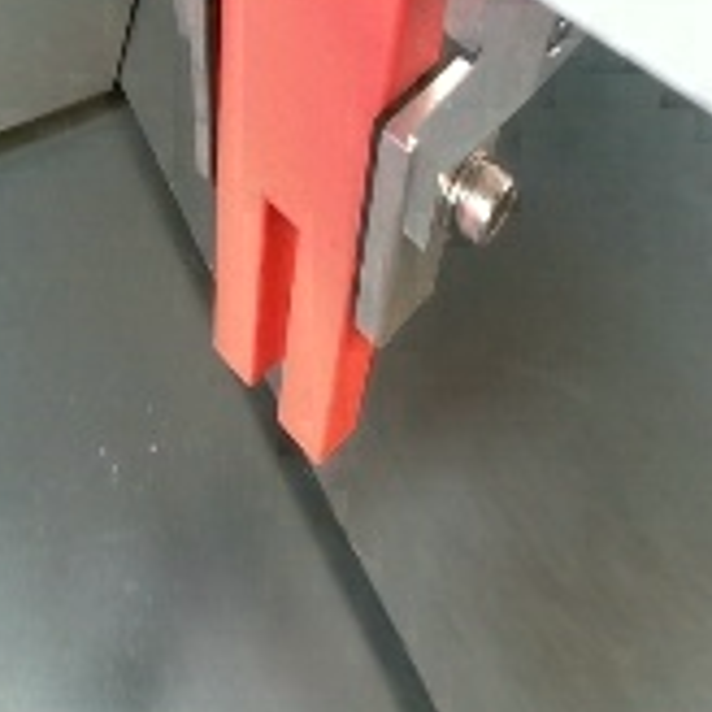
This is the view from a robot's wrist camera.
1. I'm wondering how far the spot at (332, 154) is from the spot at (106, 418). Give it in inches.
About 5.4 inches apart.
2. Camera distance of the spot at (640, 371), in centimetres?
It's roughly 17.8 centimetres from the lens.
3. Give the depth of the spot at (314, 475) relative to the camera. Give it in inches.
The spot at (314, 475) sits about 9.0 inches away.
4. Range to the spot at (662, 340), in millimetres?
It's 177 millimetres away.
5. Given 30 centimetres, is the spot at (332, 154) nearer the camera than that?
Yes
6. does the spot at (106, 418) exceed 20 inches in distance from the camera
No
